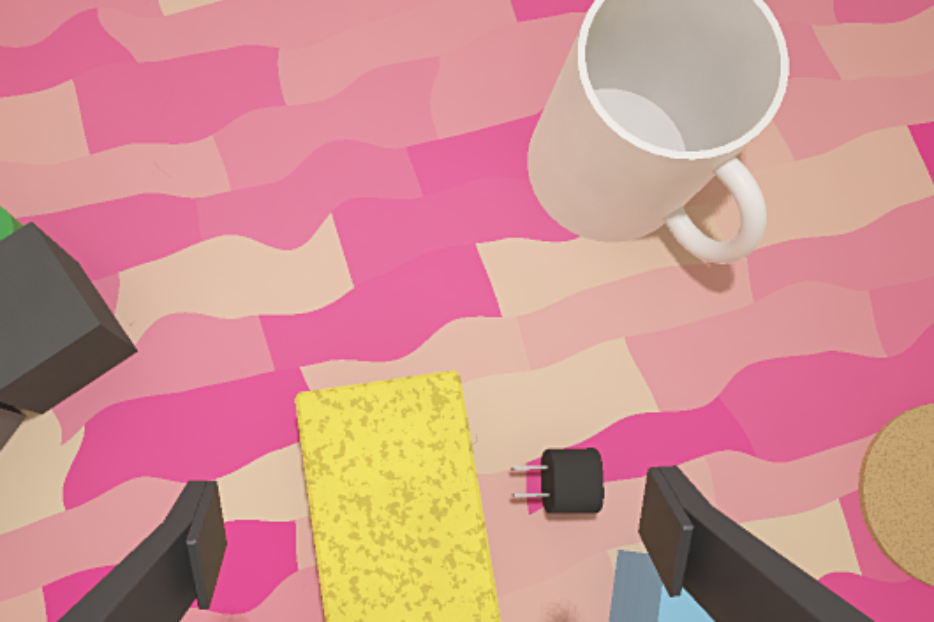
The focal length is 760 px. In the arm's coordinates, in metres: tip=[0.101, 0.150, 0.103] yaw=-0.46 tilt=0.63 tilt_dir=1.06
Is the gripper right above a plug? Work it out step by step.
Plug: pixel (570, 480)
Spot straight below the gripper: (399, 509)
Gap right in the image ≈ 0.078 m
Gap up in the image ≈ 0.011 m
Image right, in the arm's axes = (cos(yaw), sin(yaw)) = (cos(-0.46), sin(-0.46)) = (0.896, -0.444)
Image up, in the arm's axes = (-sin(yaw), cos(yaw)) = (0.444, 0.896)
Move = gap right × image right + gap up × image up = 0.078 × (0.896, -0.444) + 0.011 × (0.444, 0.896) = (0.075, -0.025) m
New position = tip + move = (0.101, 0.150) + (0.075, -0.025) = (0.176, 0.125) m
Distance to move = √(0.075² + (-0.025)²) = 0.079 m
Lined up (within 0.02 m)? 0.079 ≥ 0.02, so no
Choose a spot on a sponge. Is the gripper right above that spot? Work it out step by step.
Sponge: pixel (397, 513)
Spot straight below the gripper: (399, 509)
Gap right in the image ≈ -0.001 m
Gap up in the image ≈ -0.002 m
Image right, in the arm's axes = (cos(yaw), sin(yaw)) = (cos(-0.46), sin(-0.46)) = (0.896, -0.444)
Image up, in the arm's axes = (-sin(yaw), cos(yaw)) = (0.444, 0.896)
Move = gap right × image right + gap up × image up = -0.001 × (0.896, -0.444) + (-0.002) × (0.444, 0.896) = (-0.002, -0.001) m
New position = tip + move = (0.101, 0.150) + (-0.002, -0.001) = (0.099, 0.149) m
Distance to move = √((-0.002)² + (-0.001)²) = 0.002 m
Lined up (within 0.02 m)? 0.002 < 0.02, so yes
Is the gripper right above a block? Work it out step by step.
Block: pixel (29, 321)
Spot straight below the gripper: (399, 509)
Gap right in the image ≈ -0.154 m
Gap up in the image ≈ 0.082 m
Image right, in the arm's axes = (cos(yaw), sin(yaw)) = (cos(-0.46), sin(-0.46)) = (0.896, -0.444)
Image up, in the arm's axes = (-sin(yaw), cos(yaw)) = (0.444, 0.896)
Move = gap right × image right + gap up × image up = -0.154 × (0.896, -0.444) + 0.082 × (0.444, 0.896) = (-0.102, 0.142) m
New position = tip + move = (0.101, 0.150) + (-0.102, 0.142) = (-0.001, 0.292) m
Distance to move = √((-0.102)² + 0.142²) = 0.175 m
Lined up (within 0.02 m)? 0.175 ≥ 0.02, so no
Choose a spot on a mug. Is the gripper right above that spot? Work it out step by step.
Mug: pixel (665, 97)
Spot straight below the gripper: (399, 509)
Gap right in the image ≈ 0.142 m
Gap up in the image ≈ 0.203 m
Image right, in the arm's axes = (cos(yaw), sin(yaw)) = (cos(-0.46), sin(-0.46)) = (0.896, -0.444)
Image up, in the arm's axes = (-sin(yaw), cos(yaw)) = (0.444, 0.896)
Move = gap right × image right + gap up × image up = 0.142 × (0.896, -0.444) + 0.203 × (0.444, 0.896) = (0.217, 0.119) m
New position = tip + move = (0.101, 0.150) + (0.217, 0.119) = (0.318, 0.269) m
Distance to move = √(0.217² + 0.119²) = 0.247 m
Lined up (within 0.02 m)? 0.247 ≥ 0.02, so no
